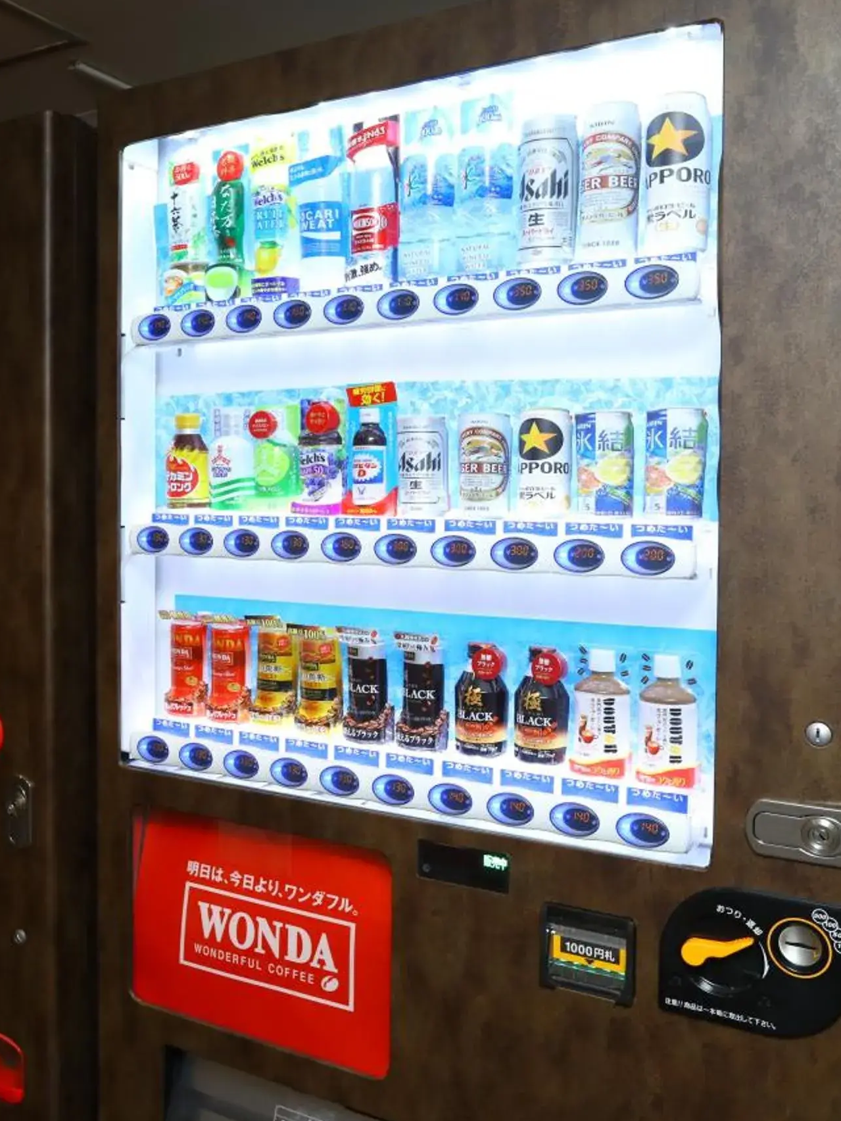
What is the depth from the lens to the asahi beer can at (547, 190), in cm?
152.9
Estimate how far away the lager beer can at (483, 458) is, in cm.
159.5
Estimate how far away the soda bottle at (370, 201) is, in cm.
169.0
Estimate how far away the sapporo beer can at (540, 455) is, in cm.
155.1
